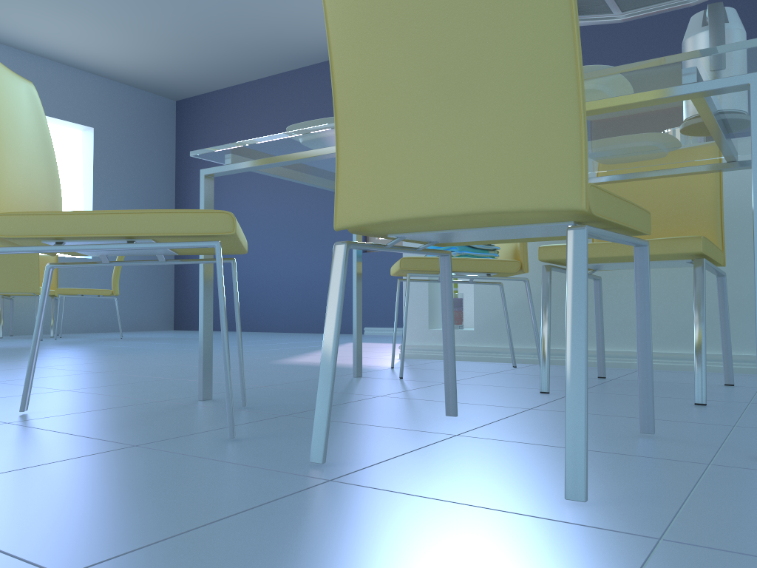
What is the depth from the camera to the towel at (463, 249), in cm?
223.9
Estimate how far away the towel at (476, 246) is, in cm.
223.7
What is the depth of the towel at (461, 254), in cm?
223.5
